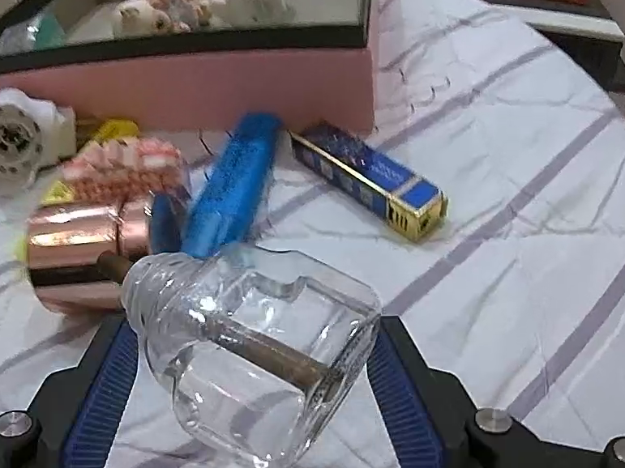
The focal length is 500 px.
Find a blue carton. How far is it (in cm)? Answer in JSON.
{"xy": [369, 182], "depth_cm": 20.0}
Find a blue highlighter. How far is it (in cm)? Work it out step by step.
Position in the image: (235, 190)
Endpoints: (208, 176), (265, 198)
Span in the image = sqrt((265 - 208)^2 + (198 - 176)^2) = 61 px
Real span ≈ 2.7 cm
Distance from the camera = focal length * real span / span in the image = 500 * 2.7 / 61 = 22.1 cm
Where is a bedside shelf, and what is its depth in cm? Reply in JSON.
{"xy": [567, 19], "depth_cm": 91.9}
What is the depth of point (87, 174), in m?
0.192
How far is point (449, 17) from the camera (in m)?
0.318
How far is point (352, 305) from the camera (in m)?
0.114
